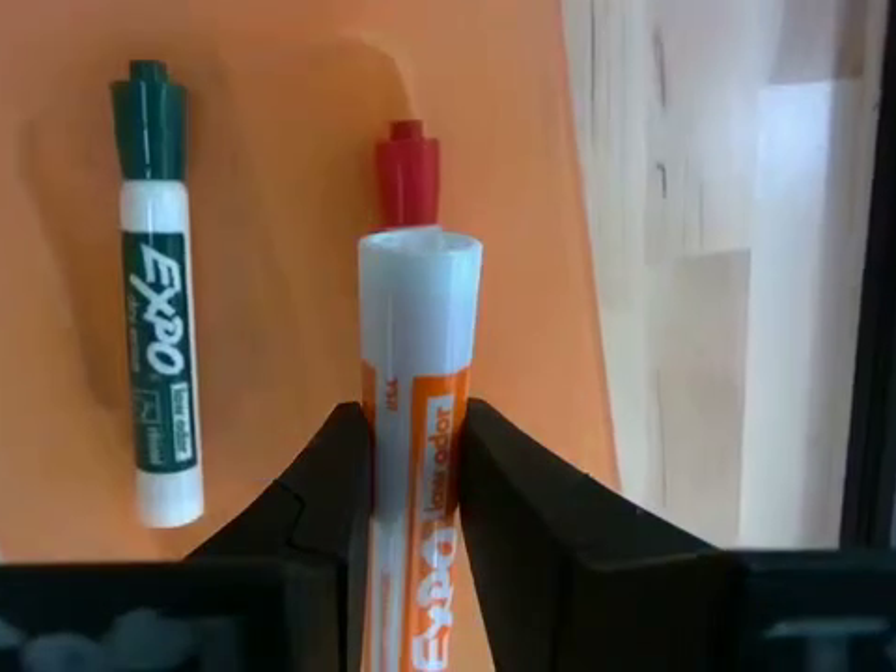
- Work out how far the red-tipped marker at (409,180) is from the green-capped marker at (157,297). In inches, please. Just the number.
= 3
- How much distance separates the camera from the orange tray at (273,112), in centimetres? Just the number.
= 17
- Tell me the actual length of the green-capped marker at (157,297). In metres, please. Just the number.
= 0.12
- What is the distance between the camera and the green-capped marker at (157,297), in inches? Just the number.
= 6
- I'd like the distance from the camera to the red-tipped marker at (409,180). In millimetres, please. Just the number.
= 166
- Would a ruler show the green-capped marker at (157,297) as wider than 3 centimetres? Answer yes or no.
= no
